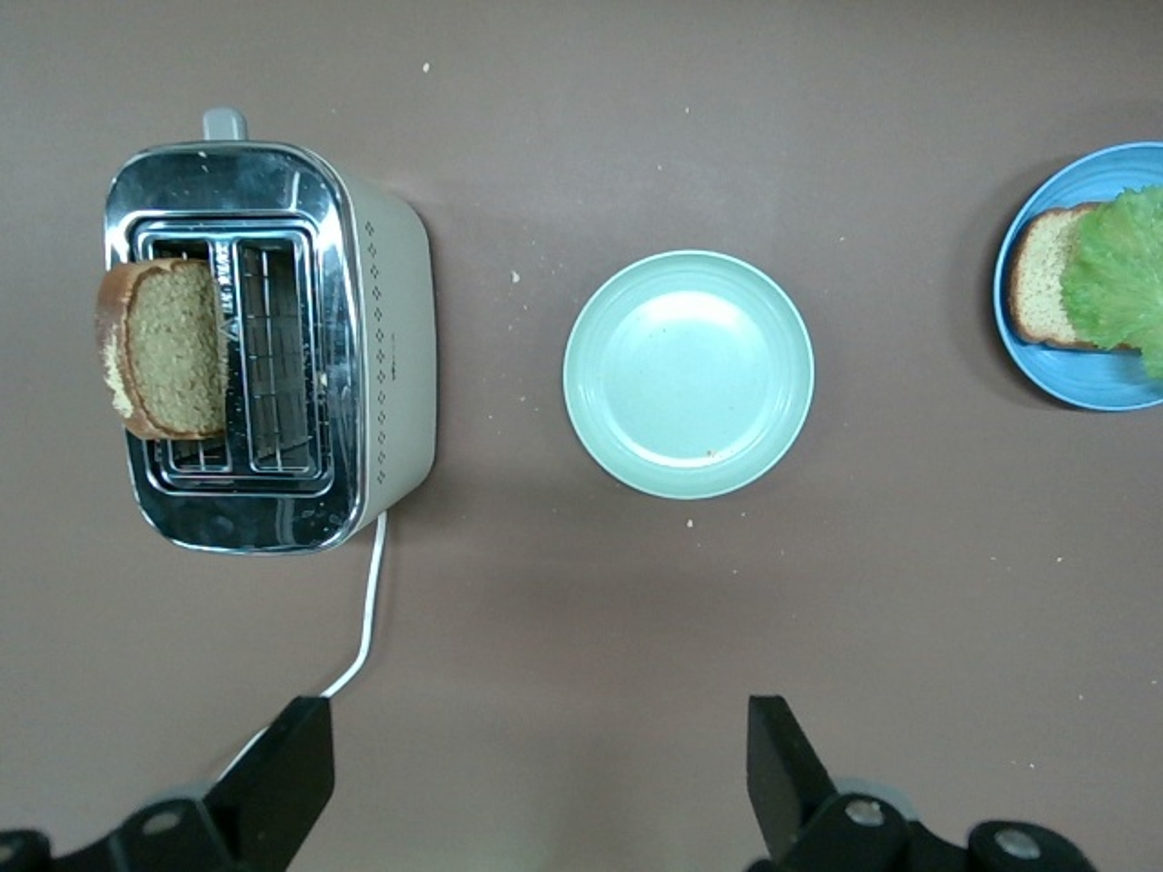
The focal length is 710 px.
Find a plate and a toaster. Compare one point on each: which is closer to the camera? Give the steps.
Plate: pixel (687, 373), depth ≈ 57.9 cm
Toaster: pixel (317, 255), depth ≈ 40.8 cm
Comparison: 40.8 < 57.9
Answer: toaster
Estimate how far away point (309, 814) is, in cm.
13.7
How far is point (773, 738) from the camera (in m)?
0.128
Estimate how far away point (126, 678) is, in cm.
66.5
